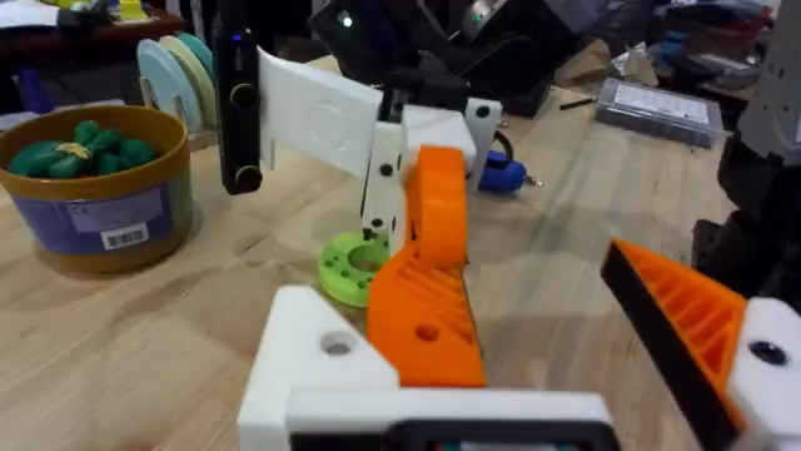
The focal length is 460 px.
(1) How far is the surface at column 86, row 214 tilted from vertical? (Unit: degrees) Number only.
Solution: 2
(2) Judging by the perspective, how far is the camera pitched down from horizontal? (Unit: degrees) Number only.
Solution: 36
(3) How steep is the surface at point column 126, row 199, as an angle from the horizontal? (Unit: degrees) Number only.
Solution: 85
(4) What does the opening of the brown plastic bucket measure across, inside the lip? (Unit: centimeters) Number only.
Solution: 13.4
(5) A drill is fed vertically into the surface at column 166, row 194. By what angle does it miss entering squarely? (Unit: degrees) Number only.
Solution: 84
